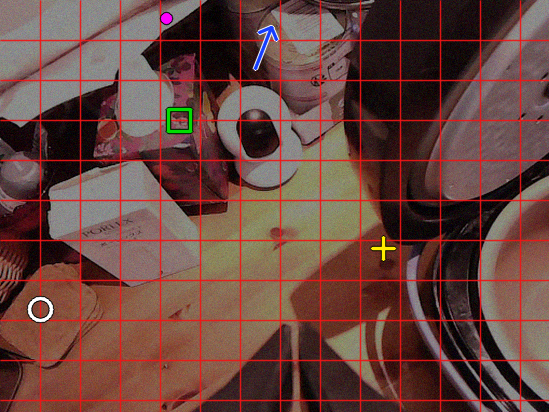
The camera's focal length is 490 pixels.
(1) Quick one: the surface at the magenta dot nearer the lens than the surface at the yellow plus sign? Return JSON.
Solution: {"answer": true}
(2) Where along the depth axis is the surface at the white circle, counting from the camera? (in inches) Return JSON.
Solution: {"answer_in": 22.0}
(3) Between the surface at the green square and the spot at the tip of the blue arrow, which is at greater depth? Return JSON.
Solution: {"answer": "spot at the tip of the blue arrow"}
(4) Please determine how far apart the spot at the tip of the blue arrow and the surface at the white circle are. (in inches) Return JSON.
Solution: {"answer_in": 16.2}
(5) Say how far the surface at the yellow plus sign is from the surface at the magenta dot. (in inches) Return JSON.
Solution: {"answer_in": 12.4}
